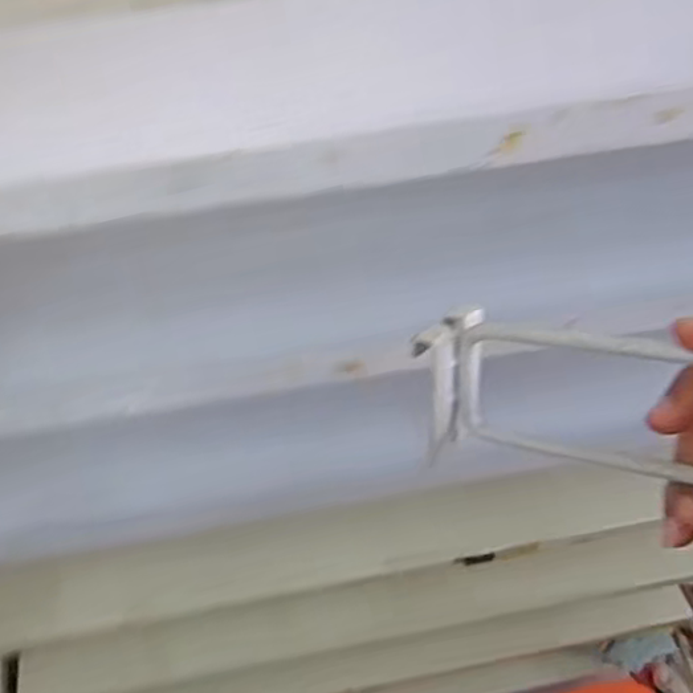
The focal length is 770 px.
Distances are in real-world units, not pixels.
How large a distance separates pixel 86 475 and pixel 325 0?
1.436ft

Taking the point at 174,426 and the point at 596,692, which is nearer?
the point at 174,426

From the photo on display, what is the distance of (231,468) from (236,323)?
125mm

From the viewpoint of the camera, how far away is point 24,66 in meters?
0.565

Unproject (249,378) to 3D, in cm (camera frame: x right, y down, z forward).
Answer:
(-8.6, 2.7, 67.3)

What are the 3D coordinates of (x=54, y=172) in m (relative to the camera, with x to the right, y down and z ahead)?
(-0.236, -0.140, 0.598)

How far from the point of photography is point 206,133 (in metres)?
0.640

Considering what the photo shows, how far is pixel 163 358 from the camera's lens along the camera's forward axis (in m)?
0.647

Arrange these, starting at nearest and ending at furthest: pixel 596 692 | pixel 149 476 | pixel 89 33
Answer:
pixel 89 33 → pixel 149 476 → pixel 596 692

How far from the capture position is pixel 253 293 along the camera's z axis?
26.34 inches

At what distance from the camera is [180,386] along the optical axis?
652 mm

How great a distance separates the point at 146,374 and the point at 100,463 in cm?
8.5

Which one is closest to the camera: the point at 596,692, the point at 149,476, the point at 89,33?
the point at 89,33

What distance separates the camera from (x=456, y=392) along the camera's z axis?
1.025ft

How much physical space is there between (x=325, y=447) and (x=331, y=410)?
0.108ft

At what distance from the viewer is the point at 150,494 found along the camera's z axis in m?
0.652

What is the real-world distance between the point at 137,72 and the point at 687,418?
19.71 inches

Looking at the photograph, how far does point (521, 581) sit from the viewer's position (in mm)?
935

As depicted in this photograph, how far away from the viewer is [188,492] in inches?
25.84

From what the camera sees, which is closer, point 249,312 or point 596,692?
point 249,312

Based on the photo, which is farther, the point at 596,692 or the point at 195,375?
the point at 596,692

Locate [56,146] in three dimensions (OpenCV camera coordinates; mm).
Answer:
(-234, -161, 594)

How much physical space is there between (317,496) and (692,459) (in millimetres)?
435
